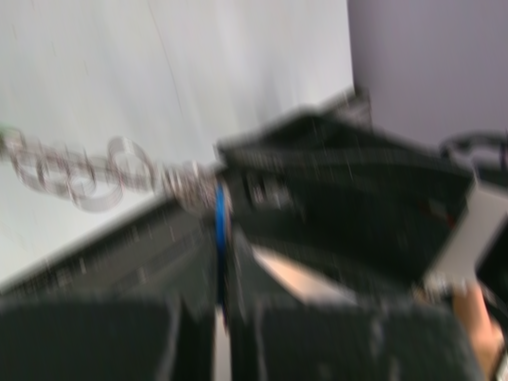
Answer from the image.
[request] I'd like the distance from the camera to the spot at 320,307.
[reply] 3.4 cm
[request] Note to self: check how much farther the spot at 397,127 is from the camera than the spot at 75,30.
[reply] 43.3 cm
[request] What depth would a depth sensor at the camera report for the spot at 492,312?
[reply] 18.0 cm
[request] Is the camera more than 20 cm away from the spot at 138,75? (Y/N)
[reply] Y
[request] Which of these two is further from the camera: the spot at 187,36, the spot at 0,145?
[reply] the spot at 187,36
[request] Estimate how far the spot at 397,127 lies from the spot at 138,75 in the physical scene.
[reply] 59.4 cm
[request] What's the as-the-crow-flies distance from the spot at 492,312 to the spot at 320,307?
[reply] 19.1 cm
